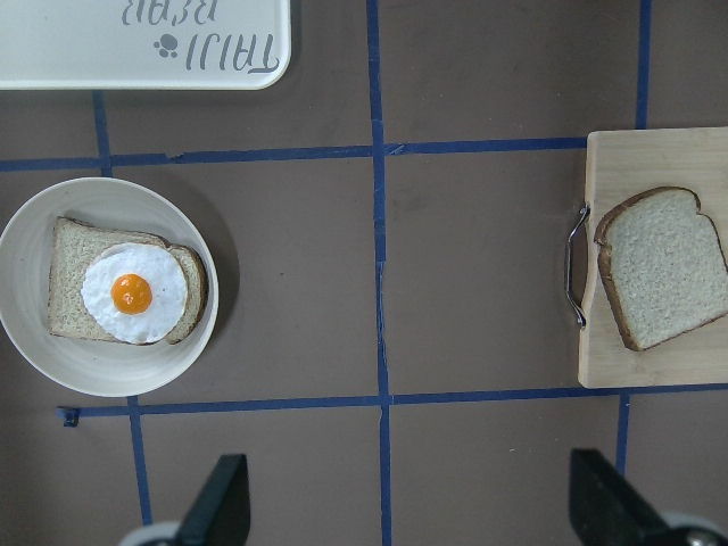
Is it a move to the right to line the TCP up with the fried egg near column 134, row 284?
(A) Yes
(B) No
(B)
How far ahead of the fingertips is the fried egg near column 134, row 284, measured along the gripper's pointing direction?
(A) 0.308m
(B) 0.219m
(A)
